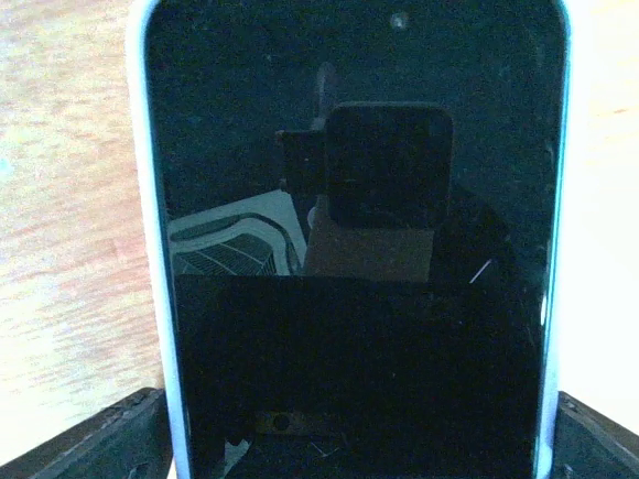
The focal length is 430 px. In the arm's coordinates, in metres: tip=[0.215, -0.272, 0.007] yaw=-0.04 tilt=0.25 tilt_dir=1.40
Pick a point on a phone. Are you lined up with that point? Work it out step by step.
Phone: pixel (358, 275)
Going straight down, the gripper lands at: (351, 413)
Offset right in the picture ≈ 0.001 m
Offset up in the picture ≈ 0.034 m
Picture right, in the arm's axes = (cos(yaw), sin(yaw)) = (cos(-0.04), sin(-0.04)) = (0.999, -0.040)
Picture up, in the arm's axes = (-sin(yaw), cos(yaw)) = (0.040, 0.999)
Move = offset right * picture right + offset up * picture up = 0.001 * (0.999, -0.040) + 0.034 * (0.040, 0.999) = (0.002, 0.034) m
New position = tip + move = (0.215, -0.272) + (0.002, 0.034) = (0.217, -0.238) m
Distance to move = sqrt(0.002^2 + 0.034^2) = 0.034 m
Lined up (within 0.02 m)? 0.034 >= 0.02, so no
